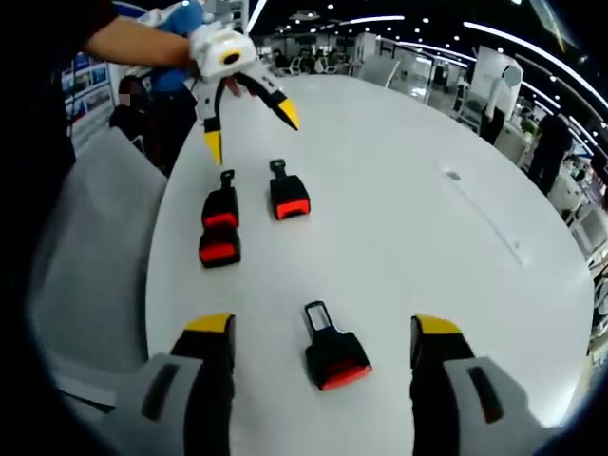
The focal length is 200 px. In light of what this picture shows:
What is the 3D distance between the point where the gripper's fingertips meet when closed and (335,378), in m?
0.066

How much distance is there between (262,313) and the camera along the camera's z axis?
7.61 inches

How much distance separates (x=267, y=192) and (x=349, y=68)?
4.663 metres

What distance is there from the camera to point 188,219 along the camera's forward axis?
278 millimetres

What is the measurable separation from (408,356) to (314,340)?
0.101 m

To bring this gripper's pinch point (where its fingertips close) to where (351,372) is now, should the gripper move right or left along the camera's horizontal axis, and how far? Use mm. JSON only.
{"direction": "right", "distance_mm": 30}

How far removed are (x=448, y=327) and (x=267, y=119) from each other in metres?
0.642

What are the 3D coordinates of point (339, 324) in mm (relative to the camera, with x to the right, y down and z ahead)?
(28, 97, 186)

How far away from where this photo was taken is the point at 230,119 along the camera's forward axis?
1.873ft

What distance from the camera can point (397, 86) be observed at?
11.762ft

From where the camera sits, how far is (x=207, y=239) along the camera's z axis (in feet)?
0.710

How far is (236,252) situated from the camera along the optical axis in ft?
0.726

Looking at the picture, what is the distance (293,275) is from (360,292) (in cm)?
7.8

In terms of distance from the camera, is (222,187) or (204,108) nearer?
(204,108)

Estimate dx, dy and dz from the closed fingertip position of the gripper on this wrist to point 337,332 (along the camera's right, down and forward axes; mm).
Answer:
(19, 33, 39)

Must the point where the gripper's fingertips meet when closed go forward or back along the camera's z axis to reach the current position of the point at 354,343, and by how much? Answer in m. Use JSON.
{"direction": "forward", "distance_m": 0.026}

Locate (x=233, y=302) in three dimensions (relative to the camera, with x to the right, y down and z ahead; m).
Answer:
(-0.087, 0.082, 0.200)

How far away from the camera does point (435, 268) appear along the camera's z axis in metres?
0.222

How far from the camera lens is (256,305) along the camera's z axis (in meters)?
0.199

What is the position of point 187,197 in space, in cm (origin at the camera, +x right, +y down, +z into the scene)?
(-22.9, -5.9, 31.5)

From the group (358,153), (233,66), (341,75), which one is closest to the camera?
(233,66)

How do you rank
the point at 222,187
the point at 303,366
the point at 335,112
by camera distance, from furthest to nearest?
the point at 335,112
the point at 222,187
the point at 303,366

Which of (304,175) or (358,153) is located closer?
(304,175)

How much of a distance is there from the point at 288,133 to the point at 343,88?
698 mm

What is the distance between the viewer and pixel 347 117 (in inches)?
21.49

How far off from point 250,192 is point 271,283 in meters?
0.166

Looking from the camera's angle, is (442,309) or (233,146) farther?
(233,146)
